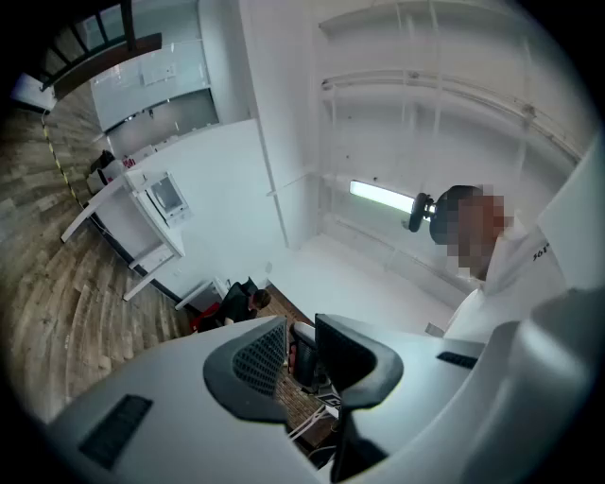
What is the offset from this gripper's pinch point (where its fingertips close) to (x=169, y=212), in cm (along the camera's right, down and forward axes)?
(-115.4, -33.1, 85.3)

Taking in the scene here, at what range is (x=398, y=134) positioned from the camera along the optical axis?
1.435m

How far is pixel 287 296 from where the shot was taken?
238.8 centimetres

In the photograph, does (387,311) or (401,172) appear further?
(387,311)

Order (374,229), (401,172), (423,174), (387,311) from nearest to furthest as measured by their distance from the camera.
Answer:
1. (423,174)
2. (401,172)
3. (387,311)
4. (374,229)

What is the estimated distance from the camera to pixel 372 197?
5.709ft

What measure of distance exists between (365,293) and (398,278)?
775mm

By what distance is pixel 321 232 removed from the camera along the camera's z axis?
336.3 centimetres

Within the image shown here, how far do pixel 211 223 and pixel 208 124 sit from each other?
1.450 metres

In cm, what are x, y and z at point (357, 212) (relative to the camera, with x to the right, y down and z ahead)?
(104.6, -60.1, 254.7)

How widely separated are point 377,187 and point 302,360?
6.392ft

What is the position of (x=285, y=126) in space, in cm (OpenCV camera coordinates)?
(-21.8, -160.4, 161.0)

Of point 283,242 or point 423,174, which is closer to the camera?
point 423,174

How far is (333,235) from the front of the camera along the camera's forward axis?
10.440 feet

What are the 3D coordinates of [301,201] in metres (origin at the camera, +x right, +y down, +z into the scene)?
(-0.017, -0.760, 2.498)

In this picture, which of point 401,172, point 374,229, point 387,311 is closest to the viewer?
point 401,172

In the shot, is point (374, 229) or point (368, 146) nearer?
point (368, 146)

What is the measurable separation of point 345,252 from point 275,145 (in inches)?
91.62

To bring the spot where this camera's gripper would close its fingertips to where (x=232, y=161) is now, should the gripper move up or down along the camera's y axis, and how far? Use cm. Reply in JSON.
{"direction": "up", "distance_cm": 103.9}

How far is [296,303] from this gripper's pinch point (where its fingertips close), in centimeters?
238.5

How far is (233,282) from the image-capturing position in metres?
2.293

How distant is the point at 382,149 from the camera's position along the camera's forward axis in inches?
67.07

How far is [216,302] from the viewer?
6.371 feet

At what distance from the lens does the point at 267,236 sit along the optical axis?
241.4 centimetres

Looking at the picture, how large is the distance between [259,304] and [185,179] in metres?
1.592

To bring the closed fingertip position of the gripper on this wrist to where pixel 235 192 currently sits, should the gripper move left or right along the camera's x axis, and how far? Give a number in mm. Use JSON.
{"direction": "left", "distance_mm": 855}

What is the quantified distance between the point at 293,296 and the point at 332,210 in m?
1.889
